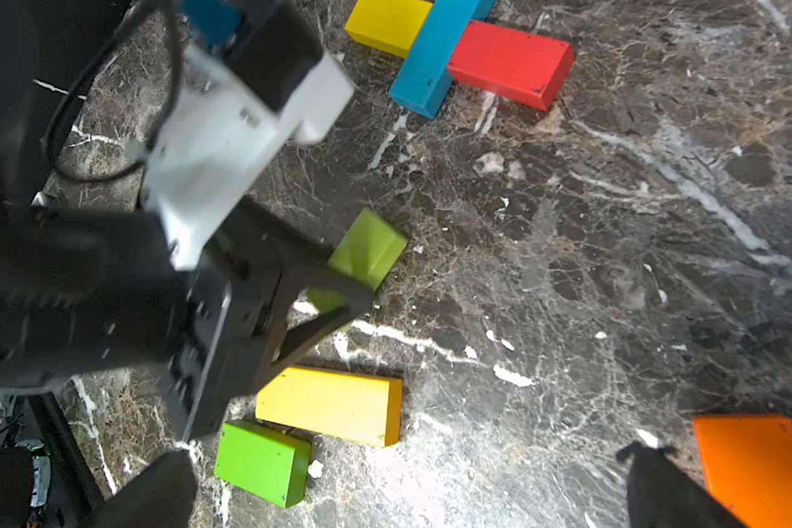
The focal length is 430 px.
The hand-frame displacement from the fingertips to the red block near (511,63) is 5.6 centimeters right, 5.9 centimeters up and 17.4 centimeters forward.
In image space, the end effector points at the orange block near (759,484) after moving down.
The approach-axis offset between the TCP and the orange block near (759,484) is 3.2 centimeters.
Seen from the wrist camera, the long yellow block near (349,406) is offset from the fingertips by 2.8 centimeters left.
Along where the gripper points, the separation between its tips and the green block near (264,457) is 10.2 centimeters.
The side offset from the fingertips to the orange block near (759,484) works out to 12.0 centimeters right.
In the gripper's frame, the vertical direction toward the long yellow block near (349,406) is down.
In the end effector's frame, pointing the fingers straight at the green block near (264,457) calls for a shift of 8.0 centimeters left and 13.2 centimeters down.
